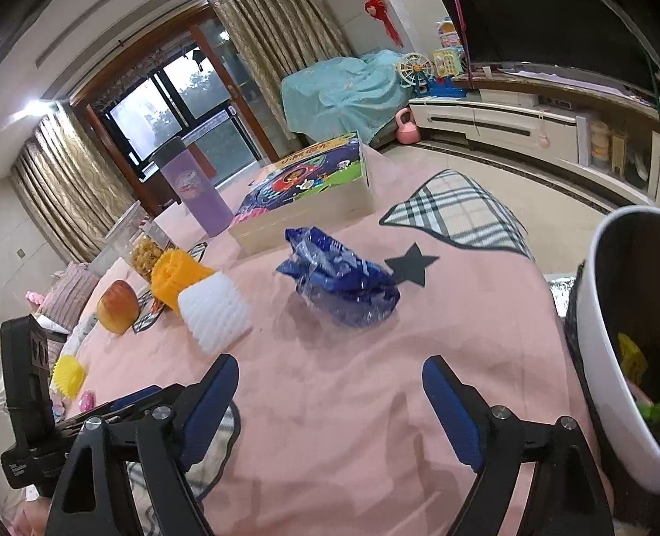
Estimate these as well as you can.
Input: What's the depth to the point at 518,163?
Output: About 95.3 cm
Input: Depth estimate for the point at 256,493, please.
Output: About 10.9 cm
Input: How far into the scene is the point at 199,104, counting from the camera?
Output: About 259.3 cm
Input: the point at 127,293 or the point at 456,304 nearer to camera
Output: The point at 456,304
